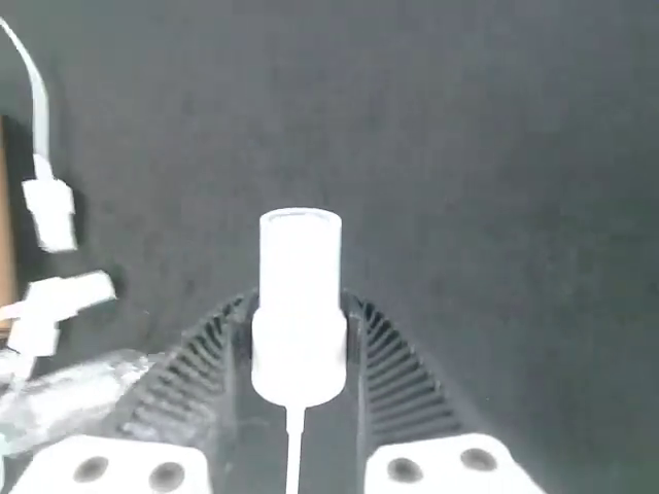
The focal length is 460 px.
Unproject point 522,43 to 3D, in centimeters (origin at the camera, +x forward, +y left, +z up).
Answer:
(28.8, -11.4, 12.6)

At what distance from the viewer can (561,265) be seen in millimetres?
287

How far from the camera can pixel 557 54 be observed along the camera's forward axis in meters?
0.287

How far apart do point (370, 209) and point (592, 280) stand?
143 mm

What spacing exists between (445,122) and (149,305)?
22.3cm

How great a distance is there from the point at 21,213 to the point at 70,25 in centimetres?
12.9

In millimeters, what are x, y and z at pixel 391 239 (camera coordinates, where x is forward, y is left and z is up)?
(293, -34, 5)

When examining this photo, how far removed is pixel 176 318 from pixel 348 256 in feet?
0.389

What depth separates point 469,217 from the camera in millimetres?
291

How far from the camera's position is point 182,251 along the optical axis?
0.992 ft

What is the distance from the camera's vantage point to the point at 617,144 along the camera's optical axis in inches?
11.25

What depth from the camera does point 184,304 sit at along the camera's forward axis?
0.990 ft

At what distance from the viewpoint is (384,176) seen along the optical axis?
294 millimetres

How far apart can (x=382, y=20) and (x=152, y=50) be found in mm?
149

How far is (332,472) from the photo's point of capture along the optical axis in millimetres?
293

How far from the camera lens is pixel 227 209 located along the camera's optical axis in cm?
30.1

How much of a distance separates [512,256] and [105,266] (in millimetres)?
261

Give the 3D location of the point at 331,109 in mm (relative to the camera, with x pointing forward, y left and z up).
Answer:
(296, 4, 88)
